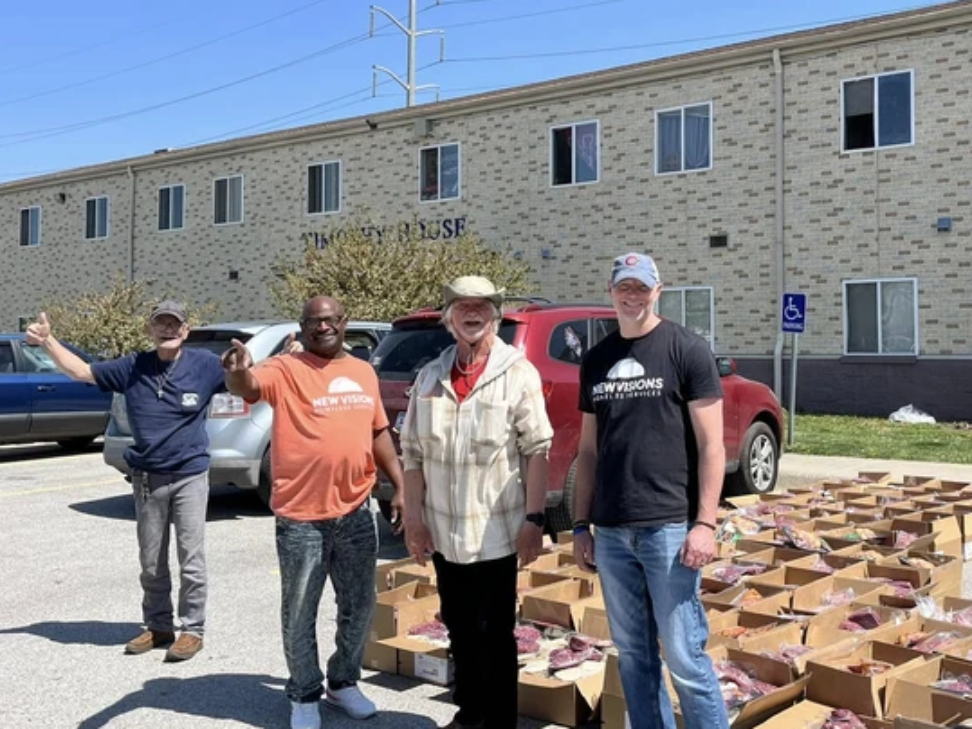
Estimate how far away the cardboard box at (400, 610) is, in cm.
569.9
